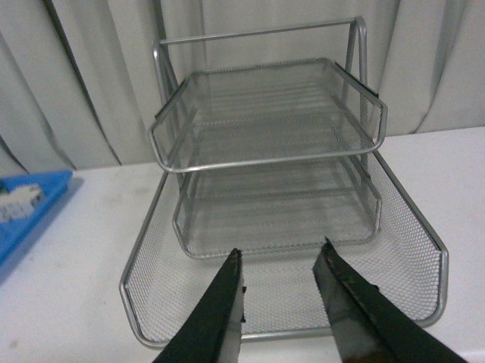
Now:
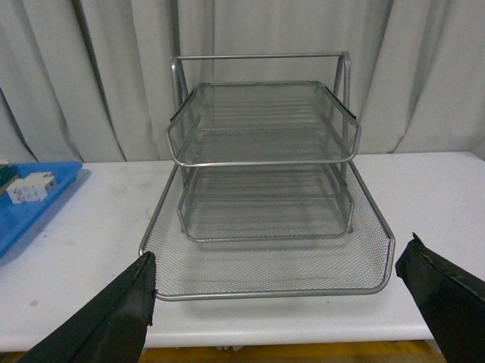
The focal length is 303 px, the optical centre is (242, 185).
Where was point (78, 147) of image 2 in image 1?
[67, 155]
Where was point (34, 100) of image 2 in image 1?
[12, 107]
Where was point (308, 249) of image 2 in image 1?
hidden
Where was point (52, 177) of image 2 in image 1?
[39, 190]
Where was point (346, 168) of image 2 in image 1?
[368, 157]
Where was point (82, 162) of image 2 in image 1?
[74, 169]
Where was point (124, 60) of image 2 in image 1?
[105, 54]
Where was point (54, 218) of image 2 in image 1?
[42, 236]
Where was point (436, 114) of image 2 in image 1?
[467, 84]
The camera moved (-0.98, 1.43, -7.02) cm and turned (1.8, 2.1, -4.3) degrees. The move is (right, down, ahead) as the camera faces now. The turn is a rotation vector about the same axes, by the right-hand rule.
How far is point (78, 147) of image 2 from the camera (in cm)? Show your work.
In image 1: (67, 155)
Lens distortion: small
Without the rotation = (67, 155) rotated by (-1.8, -2.1, 4.3) degrees = (55, 150)
Disparity in x = 55 − 78 = -23 px
Pixels from centre = 55 − 242 = -187 px
Depth = (focal length × move right − pixels from centre × move ahead) ÷ disparity = (303 × (-0.98) − (-187) × (-7.02)) ÷ (-23) = (-296.94 − 1312.74) ÷ (-23) = -1609.68 ÷ (-23) = 70.0 cm
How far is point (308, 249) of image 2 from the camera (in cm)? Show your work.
In image 1: hidden, so can't triangulate
Depth ≈ 45.5 cm
